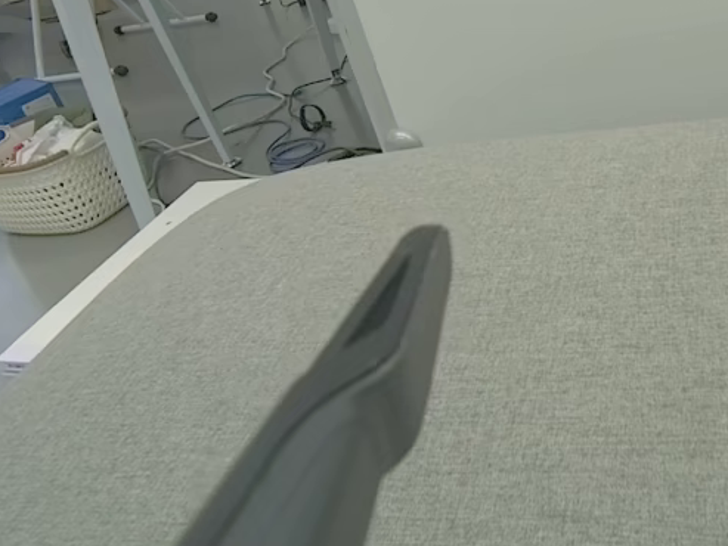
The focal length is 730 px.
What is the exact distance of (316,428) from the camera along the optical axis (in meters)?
0.077

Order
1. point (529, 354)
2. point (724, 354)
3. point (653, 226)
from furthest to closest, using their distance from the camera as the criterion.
point (653, 226) > point (529, 354) > point (724, 354)

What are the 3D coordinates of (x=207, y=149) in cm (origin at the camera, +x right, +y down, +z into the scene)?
(-31.6, -26.2, 162.5)

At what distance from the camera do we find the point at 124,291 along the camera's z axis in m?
0.466

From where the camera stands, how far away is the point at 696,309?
0.848ft

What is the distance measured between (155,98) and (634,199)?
189.1 cm

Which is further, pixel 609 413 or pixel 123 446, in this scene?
pixel 123 446

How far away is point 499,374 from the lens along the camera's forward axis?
275mm

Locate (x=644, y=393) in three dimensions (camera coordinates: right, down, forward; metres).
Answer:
(0.096, 0.043, 0.240)

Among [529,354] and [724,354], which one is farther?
[529,354]

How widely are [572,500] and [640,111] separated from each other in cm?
52.3

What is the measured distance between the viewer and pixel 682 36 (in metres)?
0.581

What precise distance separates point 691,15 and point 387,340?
602 millimetres

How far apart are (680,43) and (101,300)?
0.492m

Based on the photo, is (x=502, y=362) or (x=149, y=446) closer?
(x=502, y=362)

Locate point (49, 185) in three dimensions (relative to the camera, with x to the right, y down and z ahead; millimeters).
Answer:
(-533, -160, 1427)

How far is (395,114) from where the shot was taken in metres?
0.790

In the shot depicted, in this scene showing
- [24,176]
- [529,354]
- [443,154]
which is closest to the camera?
[529,354]

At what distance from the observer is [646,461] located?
0.220 metres

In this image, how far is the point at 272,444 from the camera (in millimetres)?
76

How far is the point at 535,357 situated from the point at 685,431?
0.067m

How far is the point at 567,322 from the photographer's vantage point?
281mm

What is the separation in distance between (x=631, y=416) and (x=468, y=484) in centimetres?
5.8
